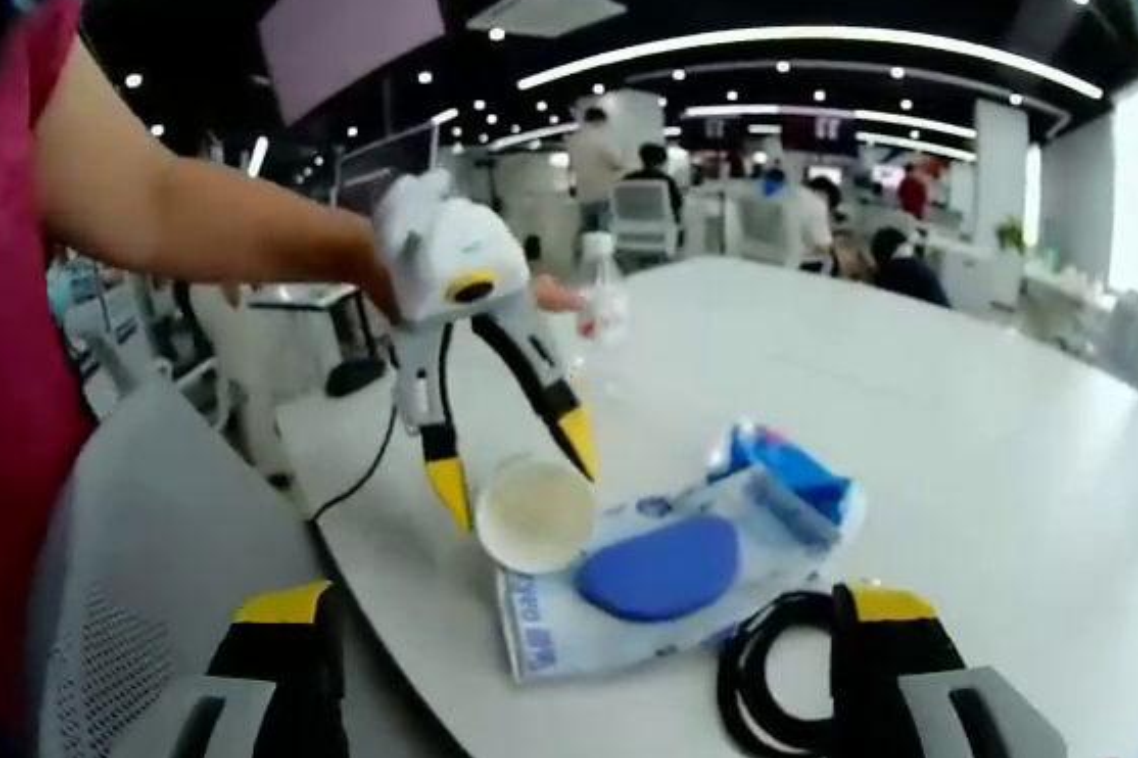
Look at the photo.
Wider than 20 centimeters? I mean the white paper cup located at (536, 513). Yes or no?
no
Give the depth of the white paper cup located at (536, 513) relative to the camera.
24.9 centimeters
